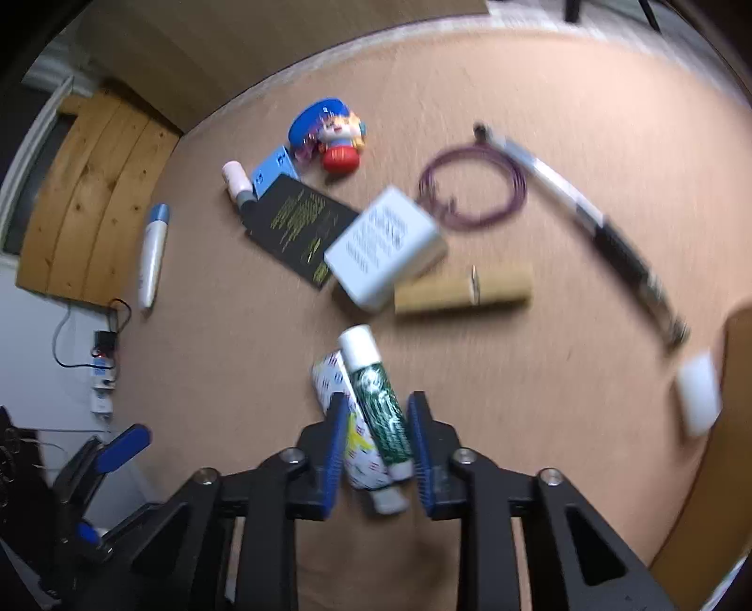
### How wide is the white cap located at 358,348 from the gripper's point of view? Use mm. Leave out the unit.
16

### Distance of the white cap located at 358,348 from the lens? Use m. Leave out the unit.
0.128

